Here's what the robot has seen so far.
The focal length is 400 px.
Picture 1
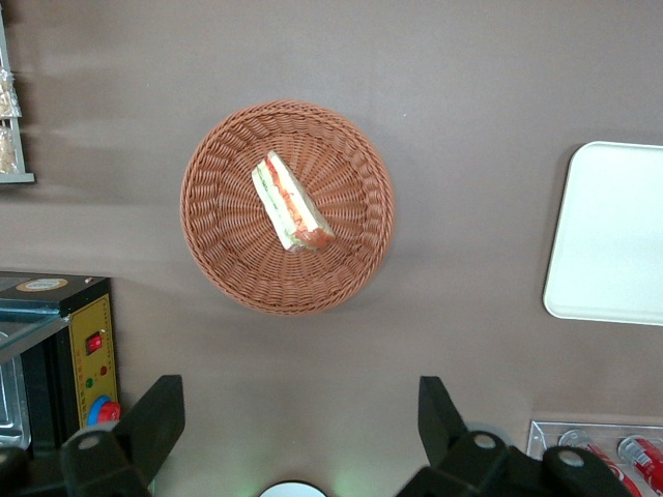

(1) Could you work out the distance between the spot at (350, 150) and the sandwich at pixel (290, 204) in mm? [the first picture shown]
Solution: Just about 122 millimeters.
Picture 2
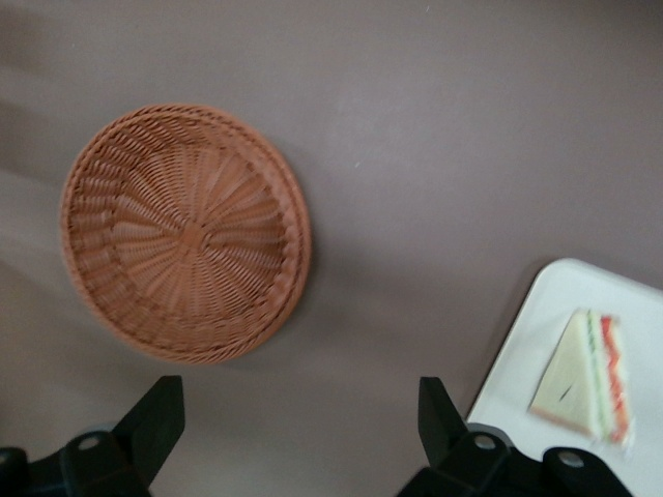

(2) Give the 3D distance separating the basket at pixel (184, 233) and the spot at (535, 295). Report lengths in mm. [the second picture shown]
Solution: 425 millimeters or so.
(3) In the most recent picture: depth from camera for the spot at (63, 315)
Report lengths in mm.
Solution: Roughly 538 millimeters.
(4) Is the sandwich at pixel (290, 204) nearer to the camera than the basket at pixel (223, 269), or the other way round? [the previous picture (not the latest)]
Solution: The sandwich, by the look of it.
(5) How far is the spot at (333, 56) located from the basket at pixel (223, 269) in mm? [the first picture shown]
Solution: Somewhere around 338 millimeters.
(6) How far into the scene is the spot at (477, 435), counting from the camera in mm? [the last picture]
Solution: That's 107 millimeters.
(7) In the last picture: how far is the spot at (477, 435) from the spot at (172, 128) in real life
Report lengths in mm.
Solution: About 444 millimeters, straight-line.
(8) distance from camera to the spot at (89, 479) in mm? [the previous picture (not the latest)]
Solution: Roughly 88 millimeters from the viewpoint.
